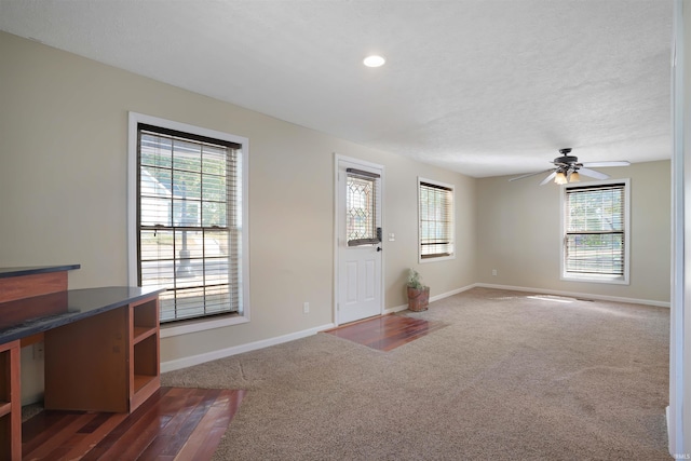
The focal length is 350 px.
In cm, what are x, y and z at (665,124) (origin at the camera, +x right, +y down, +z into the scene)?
(359, -119, 393)

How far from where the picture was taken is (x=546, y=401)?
2543mm

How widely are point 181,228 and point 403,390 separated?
2.33 m

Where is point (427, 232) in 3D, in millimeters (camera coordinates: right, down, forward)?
(1478, 39, 6367)

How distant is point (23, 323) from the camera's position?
159 cm

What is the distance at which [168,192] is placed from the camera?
3080mm

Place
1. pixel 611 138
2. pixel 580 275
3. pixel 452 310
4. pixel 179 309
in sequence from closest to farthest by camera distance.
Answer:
pixel 179 309
pixel 611 138
pixel 452 310
pixel 580 275

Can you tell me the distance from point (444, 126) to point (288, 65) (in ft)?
7.10

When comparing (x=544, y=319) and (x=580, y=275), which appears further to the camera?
(x=580, y=275)

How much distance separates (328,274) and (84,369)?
262cm

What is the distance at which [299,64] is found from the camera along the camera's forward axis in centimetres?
261

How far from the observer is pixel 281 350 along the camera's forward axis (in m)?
3.61

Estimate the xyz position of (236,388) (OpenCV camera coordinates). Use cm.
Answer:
(-84, 122, 272)

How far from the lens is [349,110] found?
358 centimetres

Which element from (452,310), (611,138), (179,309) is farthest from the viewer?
(452,310)

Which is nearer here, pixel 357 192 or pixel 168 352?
pixel 168 352

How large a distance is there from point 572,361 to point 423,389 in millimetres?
1670

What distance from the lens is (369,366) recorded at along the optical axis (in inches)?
126

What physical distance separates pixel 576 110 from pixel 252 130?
327cm

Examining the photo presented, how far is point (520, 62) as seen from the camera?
100 inches

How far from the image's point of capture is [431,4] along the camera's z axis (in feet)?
6.30

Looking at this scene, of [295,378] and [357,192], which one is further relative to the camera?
[357,192]

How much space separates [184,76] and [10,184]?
1410 millimetres
